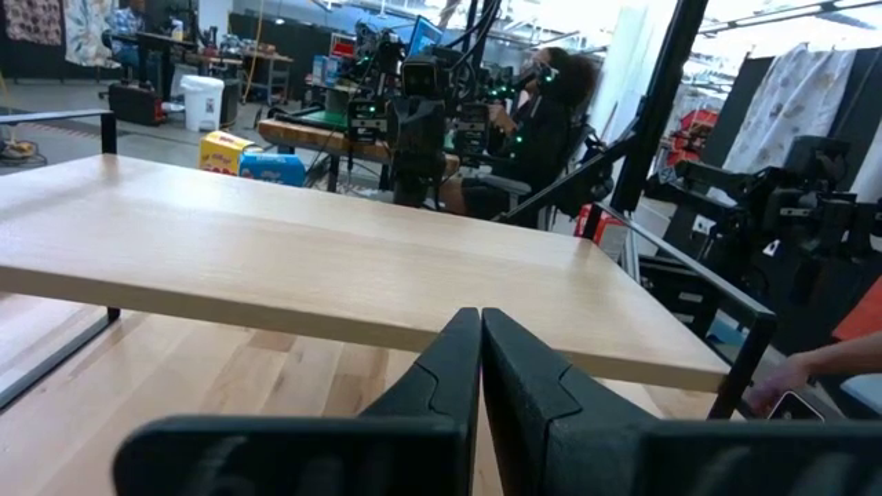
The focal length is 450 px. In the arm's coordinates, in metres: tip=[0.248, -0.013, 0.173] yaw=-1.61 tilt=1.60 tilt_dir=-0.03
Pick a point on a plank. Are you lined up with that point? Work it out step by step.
Plank: pixel (135, 234)
Spot straight below the gripper: (451, 471)
Gap right in the picture: about -0.157 m
Gap up in the picture: about 0.108 m
Picture right, in the arm's axes = (cos(yaw), sin(yaw)) = (cos(-1.61), sin(-1.61)) = (-0.039, -0.999)
Picture up, in the arm's axes = (-sin(yaw), cos(yaw)) = (0.999, -0.039)
Move = gap right * picture right + gap up * picture up = -0.157 * (-0.039, -0.999) + 0.108 * (0.999, -0.039) = (0.114, 0.153) m
Target = tip + move = (0.248, -0.013) + (0.114, 0.153) = (0.362, 0.140) m
Length of the move = sqrt(0.114^2 + 0.153^2) = 0.191 m
Lined up (within 0.02 m)? 0.191 >= 0.02, so no
